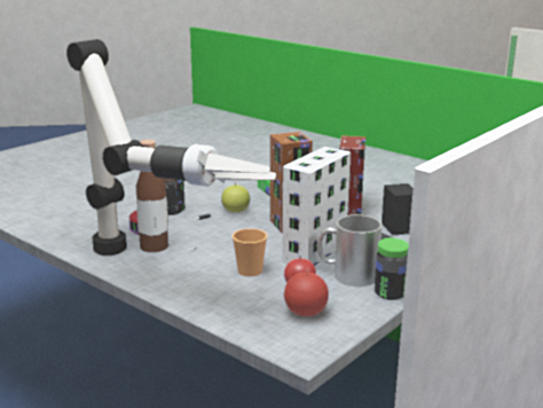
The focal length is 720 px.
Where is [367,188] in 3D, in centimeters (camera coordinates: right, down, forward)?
(24.9, -4.0, 186.6)

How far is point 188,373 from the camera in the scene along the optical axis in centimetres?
219.6

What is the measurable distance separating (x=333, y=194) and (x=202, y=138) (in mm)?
902

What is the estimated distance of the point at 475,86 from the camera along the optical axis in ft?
6.28

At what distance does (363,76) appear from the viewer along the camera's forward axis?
7.032 feet

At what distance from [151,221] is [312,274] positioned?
1.292 feet

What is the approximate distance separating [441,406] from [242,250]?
0.49 metres

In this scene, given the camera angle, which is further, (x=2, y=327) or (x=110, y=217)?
(x=2, y=327)

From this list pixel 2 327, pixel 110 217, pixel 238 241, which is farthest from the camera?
pixel 2 327

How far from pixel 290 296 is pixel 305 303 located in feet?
0.10

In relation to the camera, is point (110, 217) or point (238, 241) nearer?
point (238, 241)

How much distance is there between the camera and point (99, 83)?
4.361ft

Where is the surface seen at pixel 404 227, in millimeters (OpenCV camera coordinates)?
(297, 52, 1591)

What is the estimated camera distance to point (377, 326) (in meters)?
1.24

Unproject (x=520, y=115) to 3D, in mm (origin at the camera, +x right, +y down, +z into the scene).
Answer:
(650, -232, 1854)

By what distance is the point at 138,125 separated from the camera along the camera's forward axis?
2394 millimetres

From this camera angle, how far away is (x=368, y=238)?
1.34 meters

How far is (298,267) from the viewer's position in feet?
4.38

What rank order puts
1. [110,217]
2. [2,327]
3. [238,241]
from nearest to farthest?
[238,241], [110,217], [2,327]

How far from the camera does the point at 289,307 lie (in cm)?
125.8

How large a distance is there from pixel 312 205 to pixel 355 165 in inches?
11.31

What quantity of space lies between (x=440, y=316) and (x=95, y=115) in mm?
780
